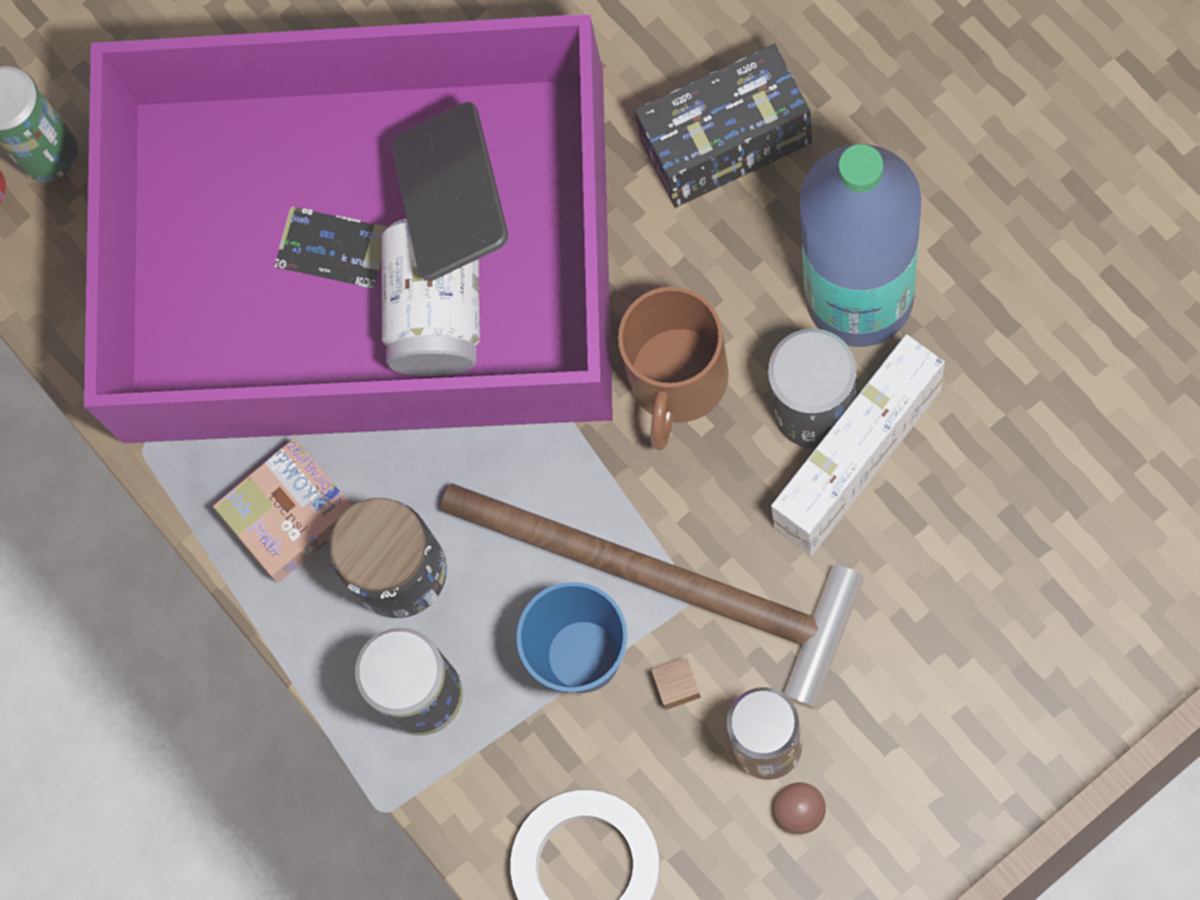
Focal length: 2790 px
Guess how far the box located at x=284, y=510 is from the lens. -> 7.3 feet
Set the gripper width for the box located at x=284, y=510: how wide is it? -> 0.3 feet
What's the depth to the phone? -> 7.2 feet
Straight-line distance, the phone located at x=449, y=191 to the box located at x=284, y=510? -> 0.9 feet
